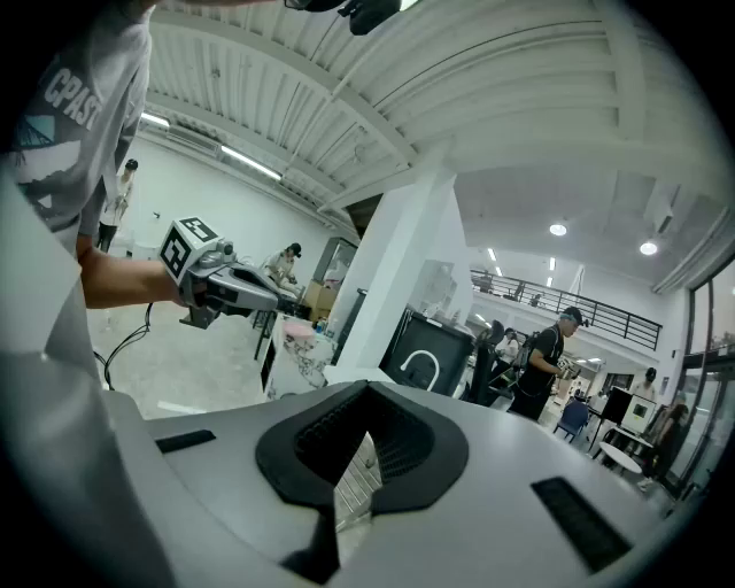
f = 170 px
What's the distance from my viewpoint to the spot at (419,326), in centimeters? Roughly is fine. Roughly 139 cm from the viewpoint.
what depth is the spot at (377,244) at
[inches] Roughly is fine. 79 in from the camera.
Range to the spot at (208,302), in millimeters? 216 mm.
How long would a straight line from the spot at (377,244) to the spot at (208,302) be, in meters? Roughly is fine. It's about 1.93 m.
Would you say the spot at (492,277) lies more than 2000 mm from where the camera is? yes
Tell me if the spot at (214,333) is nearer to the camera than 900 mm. no
